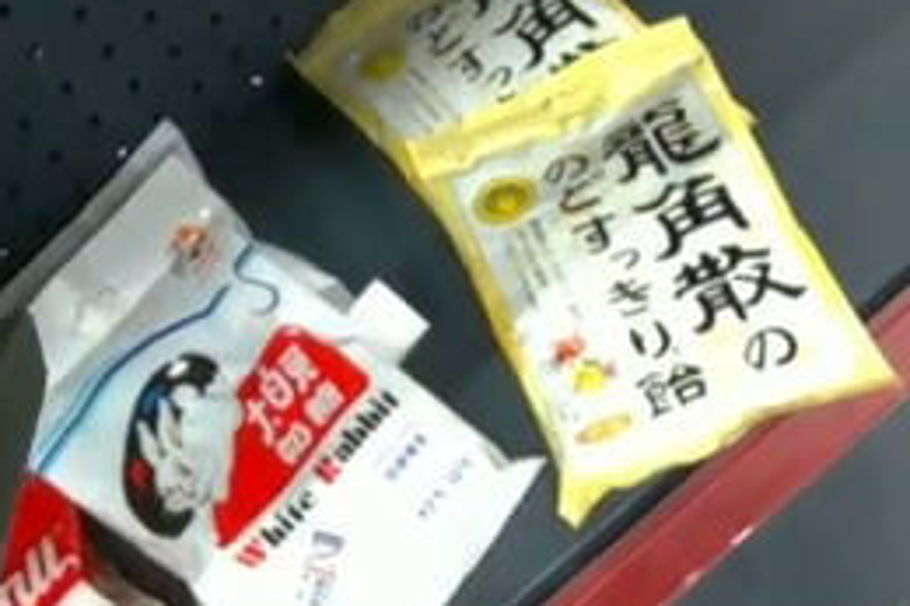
The distance between the camera and the white packet at 239,439 comes out to 457 mm.
The real width of the yellow packet at 666,306 is roughly 121 mm.
